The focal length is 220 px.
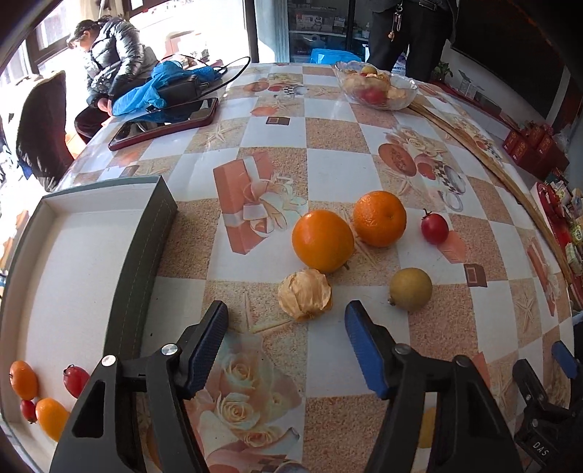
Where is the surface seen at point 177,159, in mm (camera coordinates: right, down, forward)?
(-109, -89, 194)

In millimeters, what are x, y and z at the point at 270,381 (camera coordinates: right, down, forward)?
(-9, 71, 104)

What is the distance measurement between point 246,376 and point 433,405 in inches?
4.62

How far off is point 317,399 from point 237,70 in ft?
1.70

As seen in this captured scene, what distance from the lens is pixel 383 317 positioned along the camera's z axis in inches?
4.76

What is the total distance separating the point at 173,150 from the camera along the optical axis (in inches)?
8.06

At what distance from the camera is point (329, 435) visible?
0.09 m

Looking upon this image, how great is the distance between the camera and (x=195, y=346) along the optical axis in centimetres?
7.4

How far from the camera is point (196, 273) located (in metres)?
0.13

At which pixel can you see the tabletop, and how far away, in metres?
(327, 167), 0.182 metres

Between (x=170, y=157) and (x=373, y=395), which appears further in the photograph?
(x=170, y=157)

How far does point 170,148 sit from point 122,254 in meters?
0.13

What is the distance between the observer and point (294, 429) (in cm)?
9.0

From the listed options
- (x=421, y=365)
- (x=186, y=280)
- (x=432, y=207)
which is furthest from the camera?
(x=432, y=207)

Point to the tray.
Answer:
(87, 254)

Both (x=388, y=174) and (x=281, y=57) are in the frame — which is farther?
(x=281, y=57)

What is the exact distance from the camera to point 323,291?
0.353 feet

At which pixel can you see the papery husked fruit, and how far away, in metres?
(305, 294), 0.107 metres

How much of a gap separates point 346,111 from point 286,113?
78 millimetres

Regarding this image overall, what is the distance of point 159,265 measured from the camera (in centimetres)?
13.7
